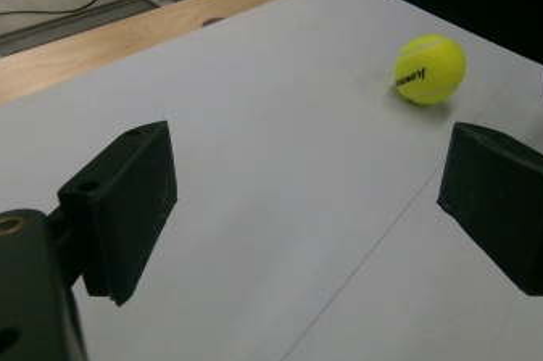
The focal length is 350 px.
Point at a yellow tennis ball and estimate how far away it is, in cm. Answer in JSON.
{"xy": [429, 70], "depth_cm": 32.0}
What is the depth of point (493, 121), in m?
0.364
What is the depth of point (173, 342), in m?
0.190
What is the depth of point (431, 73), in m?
0.320
